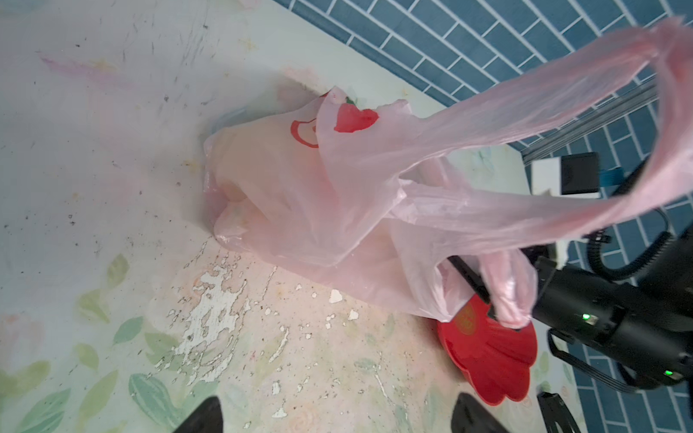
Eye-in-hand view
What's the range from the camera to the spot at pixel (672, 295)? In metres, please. roughly 0.208 m
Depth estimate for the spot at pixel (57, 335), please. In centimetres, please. roughly 22.9 cm
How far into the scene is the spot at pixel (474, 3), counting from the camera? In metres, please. roughly 0.570 m
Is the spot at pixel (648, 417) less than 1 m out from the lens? yes
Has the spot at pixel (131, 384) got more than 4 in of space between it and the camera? yes
